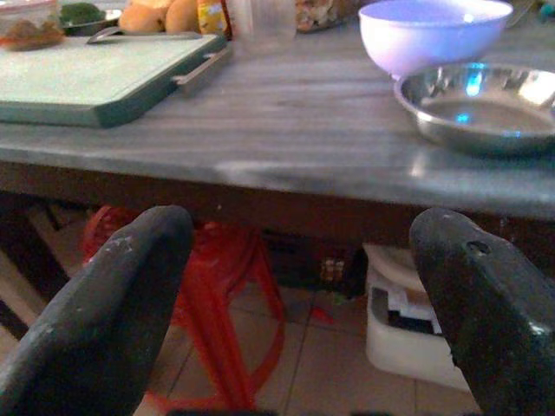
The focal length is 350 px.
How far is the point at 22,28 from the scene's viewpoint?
55.1cm

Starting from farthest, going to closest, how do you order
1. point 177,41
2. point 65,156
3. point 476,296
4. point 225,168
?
point 177,41, point 65,156, point 225,168, point 476,296

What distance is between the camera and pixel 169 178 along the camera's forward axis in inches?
11.53

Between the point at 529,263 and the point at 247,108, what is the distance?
31.0 cm

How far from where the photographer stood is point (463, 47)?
0.31 meters

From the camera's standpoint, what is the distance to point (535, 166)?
238 millimetres

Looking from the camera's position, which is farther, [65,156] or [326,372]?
[326,372]

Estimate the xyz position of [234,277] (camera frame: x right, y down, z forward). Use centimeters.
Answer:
(-7.6, 10.8, 57.1)

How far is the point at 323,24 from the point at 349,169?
17.06 inches

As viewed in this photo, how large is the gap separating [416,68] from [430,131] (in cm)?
11.7

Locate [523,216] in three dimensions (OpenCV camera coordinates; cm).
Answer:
(15.3, 0.3, 22.1)

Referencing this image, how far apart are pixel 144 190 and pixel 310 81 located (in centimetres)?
21.6

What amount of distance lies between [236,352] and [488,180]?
54.3cm

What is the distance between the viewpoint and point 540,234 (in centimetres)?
22.5

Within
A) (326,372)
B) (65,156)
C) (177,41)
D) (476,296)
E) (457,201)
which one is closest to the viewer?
(476,296)

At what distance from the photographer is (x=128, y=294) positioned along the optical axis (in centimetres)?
6.4

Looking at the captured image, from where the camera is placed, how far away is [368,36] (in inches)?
13.44

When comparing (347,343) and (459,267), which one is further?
(347,343)

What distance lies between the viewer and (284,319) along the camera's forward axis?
92.9 cm

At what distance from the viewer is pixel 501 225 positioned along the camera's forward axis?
22.9 centimetres

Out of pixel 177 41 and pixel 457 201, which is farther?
pixel 177 41

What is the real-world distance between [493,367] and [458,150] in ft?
0.70

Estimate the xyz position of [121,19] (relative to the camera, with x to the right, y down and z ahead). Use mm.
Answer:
(-282, -339, 615)
